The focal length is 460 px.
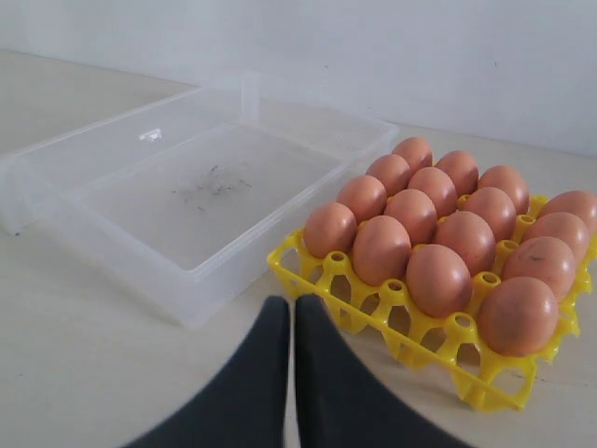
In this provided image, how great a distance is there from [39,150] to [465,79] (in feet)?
1.679

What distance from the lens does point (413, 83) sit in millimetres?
636

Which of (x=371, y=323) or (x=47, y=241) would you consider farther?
(x=47, y=241)

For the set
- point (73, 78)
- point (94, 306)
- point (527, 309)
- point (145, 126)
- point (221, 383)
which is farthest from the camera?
point (73, 78)

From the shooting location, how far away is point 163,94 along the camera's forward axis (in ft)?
2.380

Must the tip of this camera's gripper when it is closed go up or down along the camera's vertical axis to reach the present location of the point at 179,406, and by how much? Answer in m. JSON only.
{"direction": "down", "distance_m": 0.094}

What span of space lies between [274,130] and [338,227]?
0.309m

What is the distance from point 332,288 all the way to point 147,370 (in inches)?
5.66

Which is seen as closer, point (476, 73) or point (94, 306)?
point (94, 306)

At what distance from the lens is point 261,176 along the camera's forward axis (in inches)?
20.61

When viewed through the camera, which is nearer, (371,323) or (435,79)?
(371,323)

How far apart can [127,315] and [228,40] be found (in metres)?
0.480

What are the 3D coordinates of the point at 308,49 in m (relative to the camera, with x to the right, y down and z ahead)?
(0.016, -0.222, 0.660)

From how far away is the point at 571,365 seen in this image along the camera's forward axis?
1.080 ft

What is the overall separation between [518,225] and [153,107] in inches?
16.58

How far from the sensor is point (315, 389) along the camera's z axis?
7.6 centimetres

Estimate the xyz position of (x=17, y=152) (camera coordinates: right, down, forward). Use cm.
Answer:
(-26.3, -4.9, 43.7)

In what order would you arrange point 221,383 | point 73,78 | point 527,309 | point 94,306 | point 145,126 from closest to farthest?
point 221,383 < point 527,309 < point 94,306 < point 145,126 < point 73,78

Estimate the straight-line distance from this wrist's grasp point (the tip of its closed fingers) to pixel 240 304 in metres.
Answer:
0.250

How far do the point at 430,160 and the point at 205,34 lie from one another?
42.2 centimetres

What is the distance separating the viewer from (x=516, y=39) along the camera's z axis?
1.848 feet

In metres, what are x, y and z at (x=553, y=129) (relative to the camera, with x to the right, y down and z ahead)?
(0.336, -0.099, 0.609)

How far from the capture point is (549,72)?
0.572 metres

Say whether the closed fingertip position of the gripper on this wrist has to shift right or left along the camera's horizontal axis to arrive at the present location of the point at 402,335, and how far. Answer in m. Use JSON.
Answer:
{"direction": "right", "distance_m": 0.070}

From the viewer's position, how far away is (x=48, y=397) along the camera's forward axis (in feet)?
0.947

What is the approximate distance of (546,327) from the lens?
0.920 feet

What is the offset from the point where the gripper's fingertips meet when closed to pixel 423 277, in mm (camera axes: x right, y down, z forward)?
(85, 17, 191)
